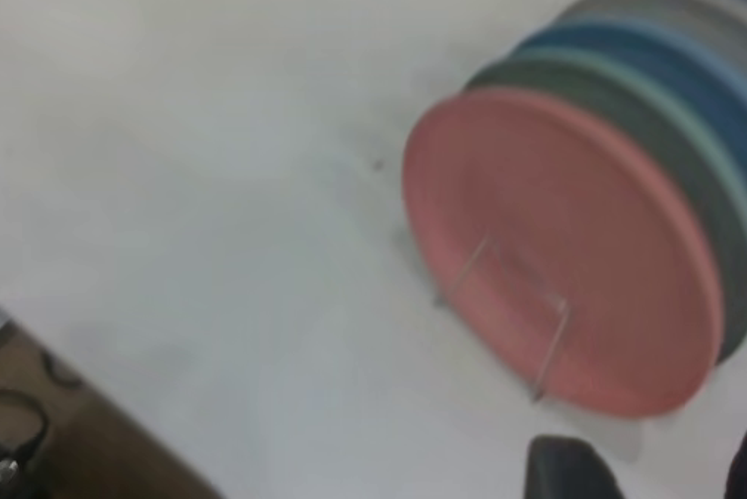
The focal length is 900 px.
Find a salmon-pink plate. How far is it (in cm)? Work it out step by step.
Pixel: (574, 230)
Endpoints: (428, 111), (701, 384)
Apparent size = √((701 - 428)² + (384 - 111)²) = 386 px
Physical size ≈ 19.0 cm
Distance from the camera = focal length · physical size / apparent size = 900 · 19.0 / 386 = 44.3 cm
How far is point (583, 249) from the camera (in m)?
0.456
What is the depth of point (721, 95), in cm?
40.2
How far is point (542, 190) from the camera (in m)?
0.453
